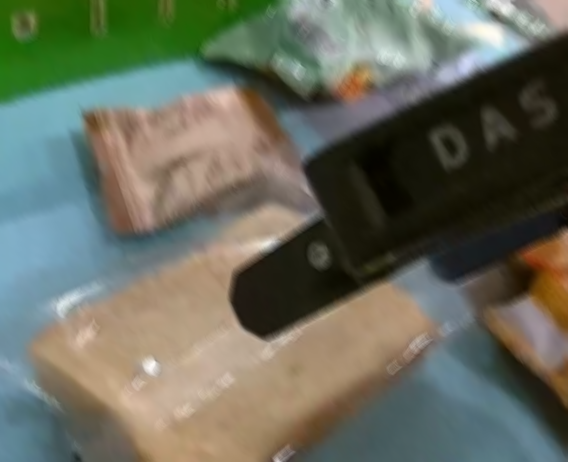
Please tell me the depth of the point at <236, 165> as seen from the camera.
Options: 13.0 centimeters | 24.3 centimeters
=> 24.3 centimeters
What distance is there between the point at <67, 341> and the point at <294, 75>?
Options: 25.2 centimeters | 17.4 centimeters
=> 17.4 centimeters
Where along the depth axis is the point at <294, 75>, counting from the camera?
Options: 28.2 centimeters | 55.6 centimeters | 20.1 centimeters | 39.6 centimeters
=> 28.2 centimeters
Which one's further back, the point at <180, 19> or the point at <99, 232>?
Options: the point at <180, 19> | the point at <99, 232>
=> the point at <180, 19>
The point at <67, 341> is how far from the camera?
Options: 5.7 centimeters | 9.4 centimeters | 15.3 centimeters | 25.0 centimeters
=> 15.3 centimeters
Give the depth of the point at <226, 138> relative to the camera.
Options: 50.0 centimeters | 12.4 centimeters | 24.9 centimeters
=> 24.9 centimeters
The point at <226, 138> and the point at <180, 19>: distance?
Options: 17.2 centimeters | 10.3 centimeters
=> 10.3 centimeters
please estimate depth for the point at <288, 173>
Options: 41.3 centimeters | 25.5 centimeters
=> 25.5 centimeters
